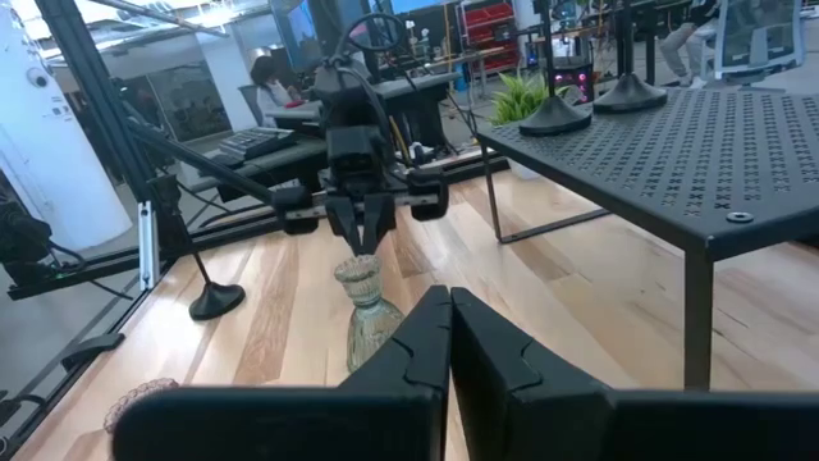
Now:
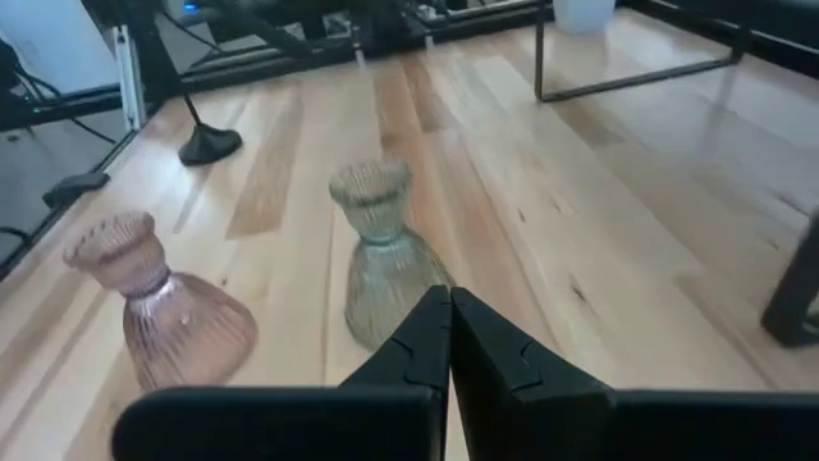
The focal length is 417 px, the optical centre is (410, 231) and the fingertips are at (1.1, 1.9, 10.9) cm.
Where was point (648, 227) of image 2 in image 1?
[590, 350]
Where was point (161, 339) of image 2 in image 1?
out of view
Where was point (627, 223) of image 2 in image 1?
[574, 348]
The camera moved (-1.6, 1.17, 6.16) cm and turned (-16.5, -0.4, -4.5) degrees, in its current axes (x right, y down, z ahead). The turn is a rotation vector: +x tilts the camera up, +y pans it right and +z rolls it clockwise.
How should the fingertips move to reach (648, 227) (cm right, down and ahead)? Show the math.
Same point in image 1: (590, 350)
Lens distortion: small
Without the rotation = (590, 350) rotated by (16.5, 0.4, 4.5) degrees = (581, 240)
Shift in x = 581 - 648 = -67 px
Pixels from centre = 581 - 410 = 171 px
Depth = (focal length · move right - pixels from centre · move ahead) / shift = (417 · (-1.6) - 171 · 6.16) / (-67) = (-667.2 - 1053.36) / (-67) = -1720.56 / (-67) = 25.7 cm
Right of the camera = (x - centre x) · depth / focal length = (648 - 410) · 25.7 / 417 = 14.7 cm
Down from the camera = (y - centre y) · depth / focal length = (227 - 231) · 25.7 / 417 = -0.2 cm
Offset = (right, down, depth) - fingertips = (14.7, -0.2, 25.7) - (1.1, 1.9, 10.9) = (13.6, -2.1, 14.8) cm
Would closing now pinch that exact spot? no
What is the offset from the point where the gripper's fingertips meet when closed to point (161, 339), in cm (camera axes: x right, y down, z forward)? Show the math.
Same point in image 1: out of view, so can't triangulate
Estimated depth ≈ 21.4 cm
Right of the camera = (x - centre x) · depth / focal length = (161 - 410) · 21.4 / 417 = -12.8 cm
Down from the camera = (y - centre y) · depth / focal length = (339 - 231) · 21.4 / 417 = 5.5 cm
Offset = (right, down, depth) - fingertips = (-12.8, 5.5, 21.4) - (1.1, 1.9, 10.9) = (-13.9, 3.6, 10.5) cm
Would closing now pinch that exact spot? no
